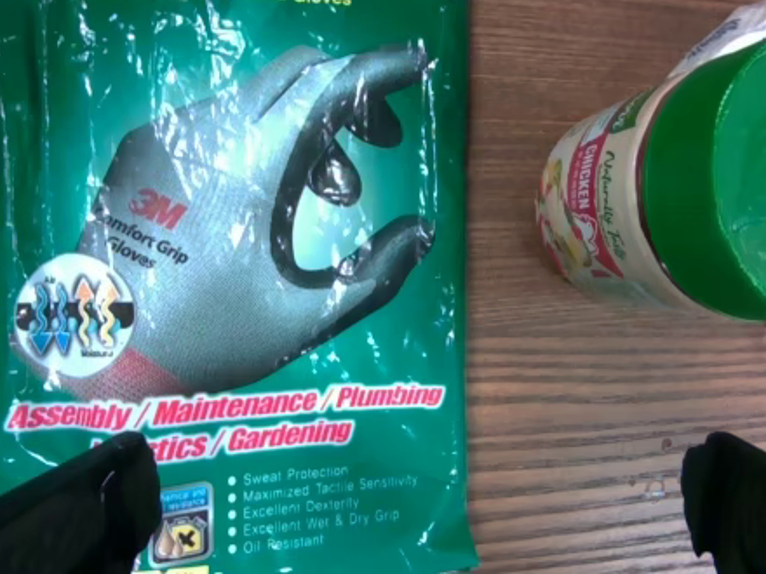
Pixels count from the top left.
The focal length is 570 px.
Question: Sweeping across the image from its right edge, which of the green-lidded jar or the green glove pack would the gripper draw level with first?
Answer: the green-lidded jar

Question: If the camera were centred on the green-lidded jar and should pan to centre the green glove pack, which pan direction would be an error, left or right?
Answer: right

Question: Which has less clearance from the photo's bottom edge, the green glove pack or the green-lidded jar?
Answer: the green-lidded jar

